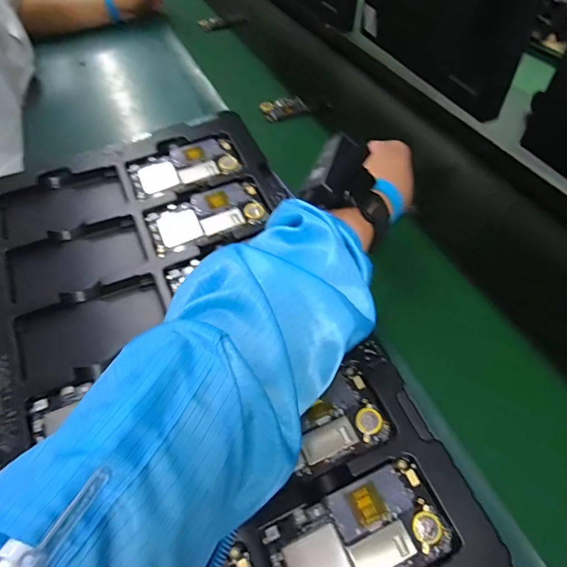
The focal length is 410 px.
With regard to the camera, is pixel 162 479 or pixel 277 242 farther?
pixel 277 242

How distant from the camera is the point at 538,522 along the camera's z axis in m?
0.469

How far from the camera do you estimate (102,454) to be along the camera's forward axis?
15.9 cm

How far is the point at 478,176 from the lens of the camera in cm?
63.0

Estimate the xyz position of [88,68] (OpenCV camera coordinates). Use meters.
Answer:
(-0.420, -0.463, 0.883)

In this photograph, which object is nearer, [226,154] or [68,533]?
[68,533]

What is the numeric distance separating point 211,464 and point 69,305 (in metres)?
0.279

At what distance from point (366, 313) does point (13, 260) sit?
361 mm

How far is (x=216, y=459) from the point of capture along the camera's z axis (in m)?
0.190

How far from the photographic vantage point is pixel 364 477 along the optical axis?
317 mm

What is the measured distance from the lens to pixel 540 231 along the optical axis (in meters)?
0.580

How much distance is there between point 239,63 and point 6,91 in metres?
0.498

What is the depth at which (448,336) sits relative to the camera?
0.638m

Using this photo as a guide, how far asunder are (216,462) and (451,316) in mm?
542

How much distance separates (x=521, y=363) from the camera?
1.849 ft

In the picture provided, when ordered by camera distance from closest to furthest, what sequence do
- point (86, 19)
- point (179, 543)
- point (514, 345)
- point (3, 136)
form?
point (179, 543), point (514, 345), point (3, 136), point (86, 19)

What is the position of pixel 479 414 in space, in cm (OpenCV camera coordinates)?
(27.5, 18.4, 57.6)

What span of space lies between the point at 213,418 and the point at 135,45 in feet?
3.306

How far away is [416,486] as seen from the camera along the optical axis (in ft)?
1.037

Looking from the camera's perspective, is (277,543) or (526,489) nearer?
(277,543)

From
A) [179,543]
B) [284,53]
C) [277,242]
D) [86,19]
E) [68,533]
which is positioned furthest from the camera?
[86,19]

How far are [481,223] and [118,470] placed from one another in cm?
62.1

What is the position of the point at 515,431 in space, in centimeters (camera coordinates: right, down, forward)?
(30.3, 19.3, 53.5)
